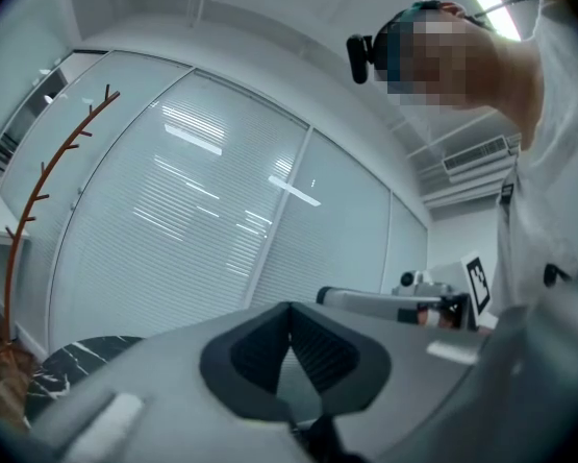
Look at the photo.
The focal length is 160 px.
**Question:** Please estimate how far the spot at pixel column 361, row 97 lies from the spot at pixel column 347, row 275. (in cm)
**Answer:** 231 centimeters.

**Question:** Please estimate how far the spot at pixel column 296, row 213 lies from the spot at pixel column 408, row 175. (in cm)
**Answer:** 208 centimeters.

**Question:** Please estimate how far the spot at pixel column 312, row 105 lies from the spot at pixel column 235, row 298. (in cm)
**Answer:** 177 centimeters.

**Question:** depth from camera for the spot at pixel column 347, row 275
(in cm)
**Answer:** 118 centimeters.

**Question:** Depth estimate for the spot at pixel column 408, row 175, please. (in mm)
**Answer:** 1965 millimeters.

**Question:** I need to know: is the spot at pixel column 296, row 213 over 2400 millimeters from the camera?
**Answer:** Nope.

